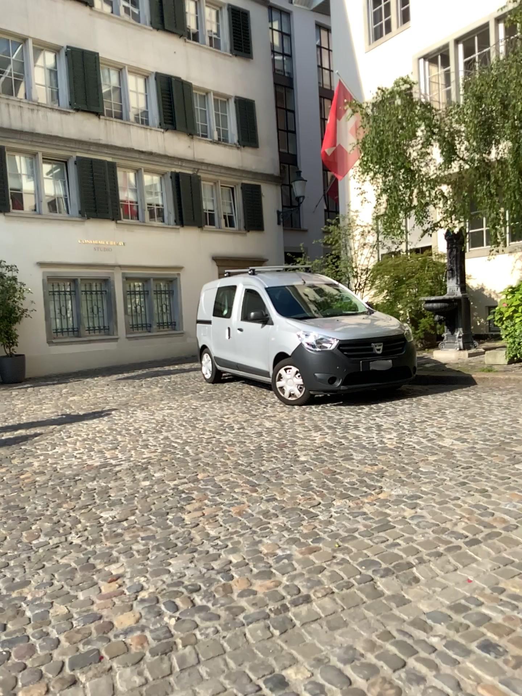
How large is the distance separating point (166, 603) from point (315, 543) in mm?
877

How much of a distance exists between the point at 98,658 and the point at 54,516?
5.59ft

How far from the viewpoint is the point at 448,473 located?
4.00m

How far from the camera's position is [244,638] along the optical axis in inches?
93.1

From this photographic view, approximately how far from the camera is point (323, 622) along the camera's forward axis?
2424mm

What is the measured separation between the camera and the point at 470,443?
4.63m

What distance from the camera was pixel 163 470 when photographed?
4727 millimetres

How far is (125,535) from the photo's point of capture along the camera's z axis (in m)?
3.45

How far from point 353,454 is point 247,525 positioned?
4.81ft

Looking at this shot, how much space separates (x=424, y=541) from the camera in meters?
3.05

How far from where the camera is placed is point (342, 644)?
2.27 m

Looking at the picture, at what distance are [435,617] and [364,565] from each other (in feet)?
1.69

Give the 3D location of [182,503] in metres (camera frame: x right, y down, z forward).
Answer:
(-0.54, 1.07, 3.93)

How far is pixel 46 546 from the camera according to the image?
3385 mm

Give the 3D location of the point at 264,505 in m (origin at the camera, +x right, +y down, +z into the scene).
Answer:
(0.01, 1.03, 3.75)

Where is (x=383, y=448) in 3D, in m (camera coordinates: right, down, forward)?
(0.99, 0.84, 4.72)
